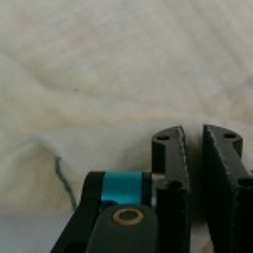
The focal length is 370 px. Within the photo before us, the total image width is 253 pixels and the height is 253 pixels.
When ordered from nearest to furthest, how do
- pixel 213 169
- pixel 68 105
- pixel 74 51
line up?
1. pixel 213 169
2. pixel 68 105
3. pixel 74 51

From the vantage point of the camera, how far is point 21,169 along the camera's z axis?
4.21 inches

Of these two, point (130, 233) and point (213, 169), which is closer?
point (130, 233)

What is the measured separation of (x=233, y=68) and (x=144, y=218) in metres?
0.08

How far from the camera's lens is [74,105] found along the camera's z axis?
0.383 ft

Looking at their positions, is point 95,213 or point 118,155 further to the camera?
point 118,155

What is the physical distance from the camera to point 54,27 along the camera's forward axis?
0.14m

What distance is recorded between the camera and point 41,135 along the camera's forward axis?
4.34 inches

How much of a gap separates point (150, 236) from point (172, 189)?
16mm

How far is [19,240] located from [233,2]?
0.11 m

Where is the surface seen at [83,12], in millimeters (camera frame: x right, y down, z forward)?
(-16, -44, 145)

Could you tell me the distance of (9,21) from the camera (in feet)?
0.48

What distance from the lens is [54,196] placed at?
0.345 ft

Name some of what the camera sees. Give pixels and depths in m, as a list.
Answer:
- cloth (220,36): 0.135 m

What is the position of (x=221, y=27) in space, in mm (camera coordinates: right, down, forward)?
(36, -37, 137)

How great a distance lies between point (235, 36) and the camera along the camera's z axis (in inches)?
5.30

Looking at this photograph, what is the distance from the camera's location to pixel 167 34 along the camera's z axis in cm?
13.8

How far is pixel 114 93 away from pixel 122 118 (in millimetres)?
11
